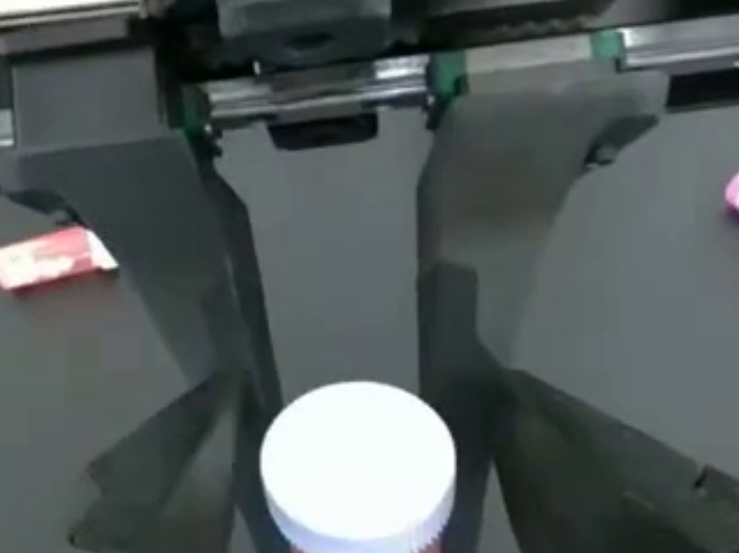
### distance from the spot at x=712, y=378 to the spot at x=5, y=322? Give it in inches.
13.0 inches

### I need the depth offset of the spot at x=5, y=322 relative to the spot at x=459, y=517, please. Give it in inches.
9.7 inches

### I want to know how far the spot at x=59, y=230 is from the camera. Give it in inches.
15.9 inches

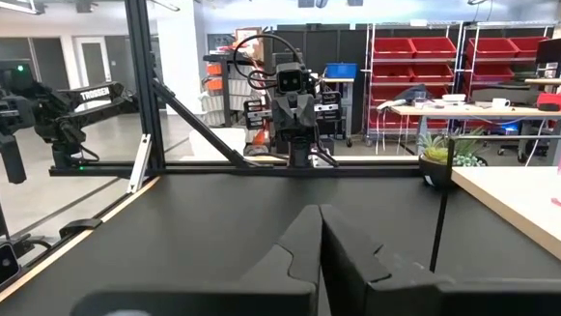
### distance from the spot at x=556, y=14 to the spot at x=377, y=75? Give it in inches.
101.4 inches

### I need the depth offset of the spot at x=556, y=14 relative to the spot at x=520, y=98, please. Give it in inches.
58.4 inches

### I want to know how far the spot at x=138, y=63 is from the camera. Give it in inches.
28.1 inches

